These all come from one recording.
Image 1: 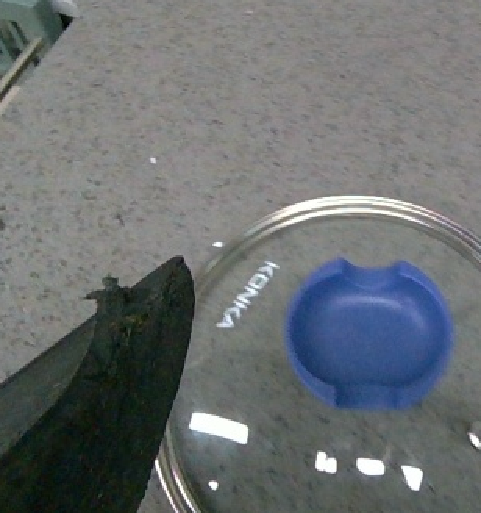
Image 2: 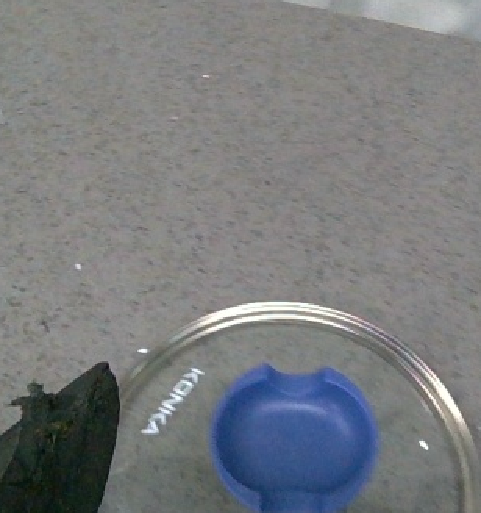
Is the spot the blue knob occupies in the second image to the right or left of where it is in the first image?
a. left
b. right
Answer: a. left
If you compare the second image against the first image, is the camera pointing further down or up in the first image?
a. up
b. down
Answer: b. down
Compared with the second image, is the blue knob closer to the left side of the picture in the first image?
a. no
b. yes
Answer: a. no
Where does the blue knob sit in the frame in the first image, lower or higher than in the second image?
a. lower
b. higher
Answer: b. higher
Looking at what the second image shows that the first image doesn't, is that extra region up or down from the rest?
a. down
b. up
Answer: b. up
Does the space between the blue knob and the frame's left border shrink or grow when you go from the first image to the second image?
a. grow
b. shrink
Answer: b. shrink
